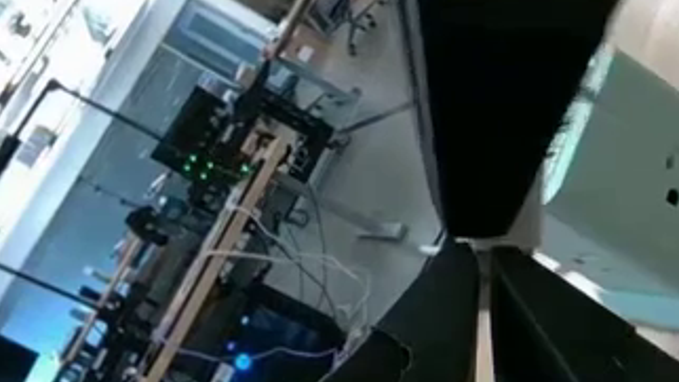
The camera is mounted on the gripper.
- depth to the surface at column 17, row 347: 11 feet
- depth to the surface at column 119, row 81: 15 feet
- depth to the surface at column 104, row 258: 13 feet
- depth to the surface at column 1, row 258: 13 feet
- depth to the surface at column 214, row 264: 10 feet
- depth to the surface at column 207, row 180: 12 feet
- measured distance the surface at column 119, row 81 to the surface at column 214, row 264: 7 feet
- direct distance the surface at column 443, row 345–the surface at column 17, row 347: 12 feet
